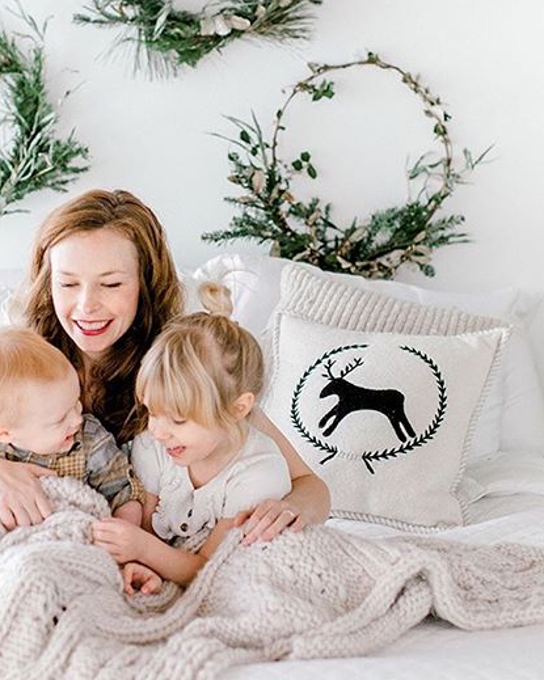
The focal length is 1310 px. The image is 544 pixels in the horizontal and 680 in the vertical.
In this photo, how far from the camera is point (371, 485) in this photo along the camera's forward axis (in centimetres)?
233

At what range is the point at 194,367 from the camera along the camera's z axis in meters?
1.85

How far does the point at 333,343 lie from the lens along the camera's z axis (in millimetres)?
2453

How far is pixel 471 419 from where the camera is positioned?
243 cm

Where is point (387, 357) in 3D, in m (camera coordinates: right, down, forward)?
(0.21, 0.03, 2.41)

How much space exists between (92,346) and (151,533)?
1.07ft

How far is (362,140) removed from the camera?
2859mm

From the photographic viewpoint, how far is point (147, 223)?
85.0 inches

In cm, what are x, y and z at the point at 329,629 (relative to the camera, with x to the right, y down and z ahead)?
(7, 37, 169)

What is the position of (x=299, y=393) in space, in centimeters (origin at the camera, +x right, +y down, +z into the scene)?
(5, 10, 241)

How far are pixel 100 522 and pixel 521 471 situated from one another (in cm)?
105

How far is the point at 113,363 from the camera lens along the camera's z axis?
2.14 m

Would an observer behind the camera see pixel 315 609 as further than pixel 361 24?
No

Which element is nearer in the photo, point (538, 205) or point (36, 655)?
point (36, 655)

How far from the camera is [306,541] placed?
1.80 metres

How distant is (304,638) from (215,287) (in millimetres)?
666

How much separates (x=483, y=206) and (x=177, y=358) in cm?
122

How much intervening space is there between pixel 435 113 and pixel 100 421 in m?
1.14

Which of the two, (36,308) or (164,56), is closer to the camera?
(36,308)

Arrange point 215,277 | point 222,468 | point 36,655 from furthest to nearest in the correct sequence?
point 215,277
point 222,468
point 36,655

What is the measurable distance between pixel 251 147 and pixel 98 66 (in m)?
0.38

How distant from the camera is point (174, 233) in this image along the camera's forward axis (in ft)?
9.57

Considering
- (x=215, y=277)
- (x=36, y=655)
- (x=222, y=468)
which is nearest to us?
(x=36, y=655)
